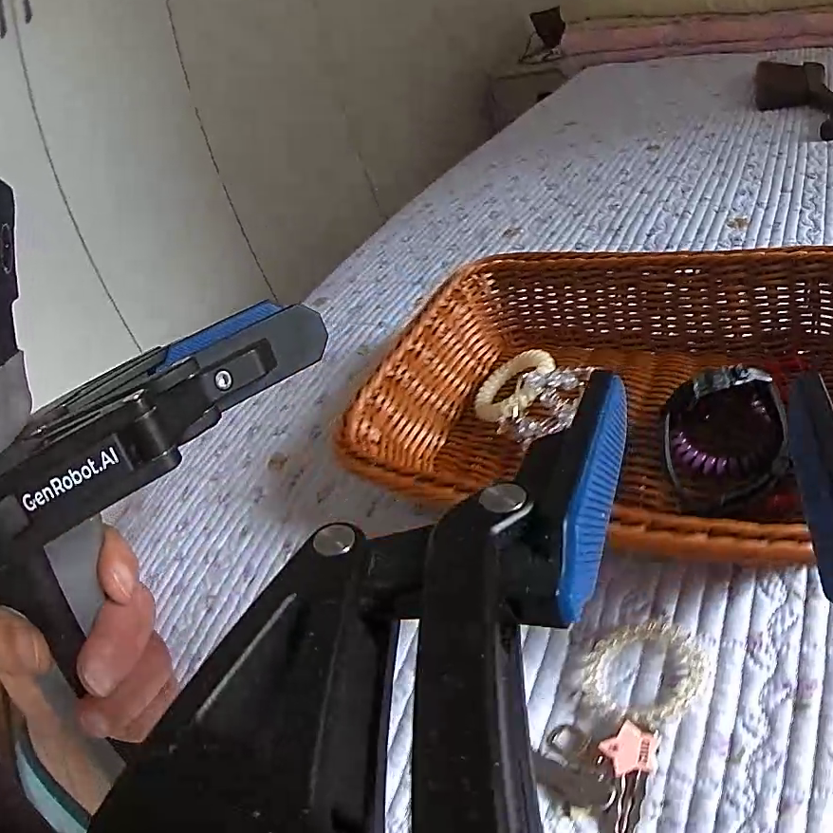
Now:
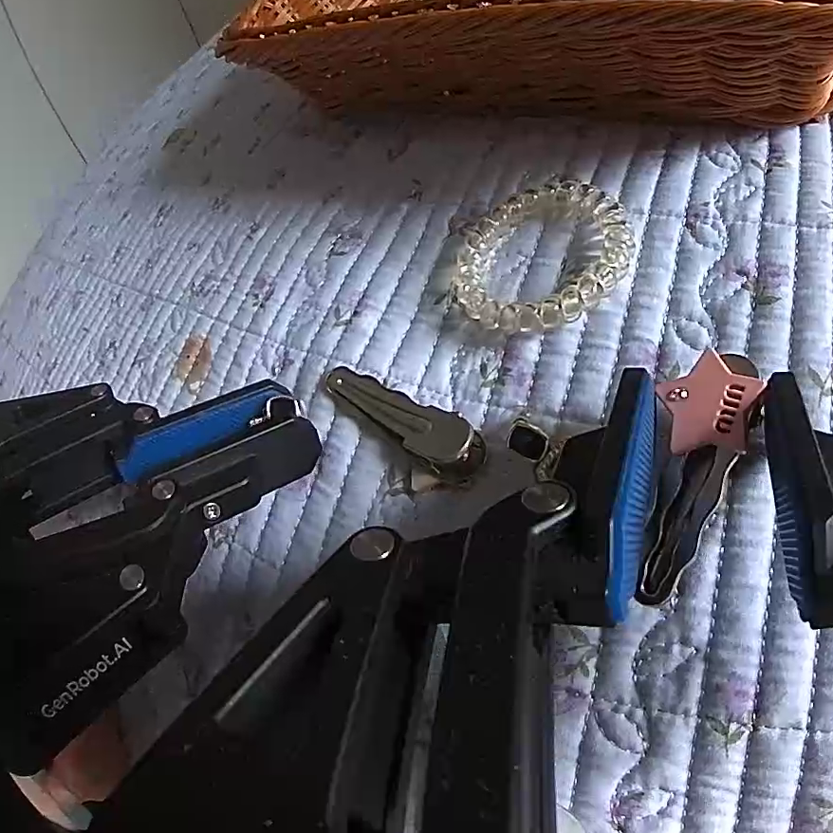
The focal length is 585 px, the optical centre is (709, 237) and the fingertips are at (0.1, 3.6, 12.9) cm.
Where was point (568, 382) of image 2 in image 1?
[670, 756]
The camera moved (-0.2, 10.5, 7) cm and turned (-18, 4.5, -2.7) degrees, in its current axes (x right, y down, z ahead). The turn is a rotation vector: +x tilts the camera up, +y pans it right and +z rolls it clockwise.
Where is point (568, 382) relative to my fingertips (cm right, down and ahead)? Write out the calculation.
Match in image 1: (670, 756)
Lens distortion: too large to triangulate
Depth by eye ≈ 14.2 cm
Right of the camera ≈ -3.6 cm
Down from the camera ≈ 3.7 cm
Offset = (right, down, depth) - fingertips = (-3.6, 3.7, 14.2) - (0.1, 3.6, 12.9) = (-3.7, 0.1, 1.3) cm
Between the fingers? maybe
